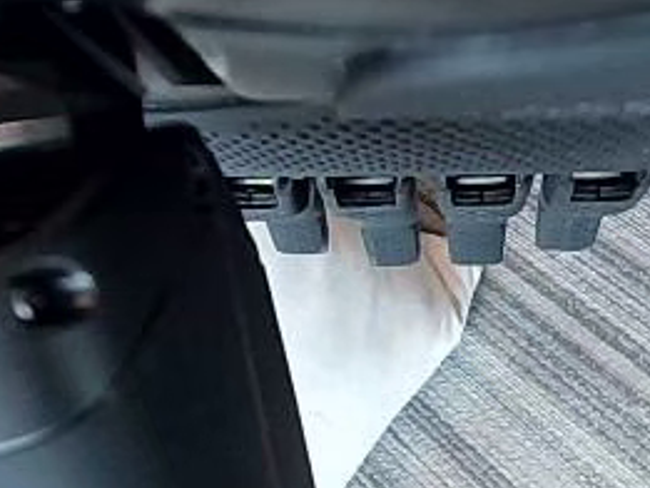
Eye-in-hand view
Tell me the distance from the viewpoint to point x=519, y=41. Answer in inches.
It's 2 in away.
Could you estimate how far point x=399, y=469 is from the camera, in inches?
Looks like 26 in.
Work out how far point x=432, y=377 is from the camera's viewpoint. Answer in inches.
About 26 in from the camera.
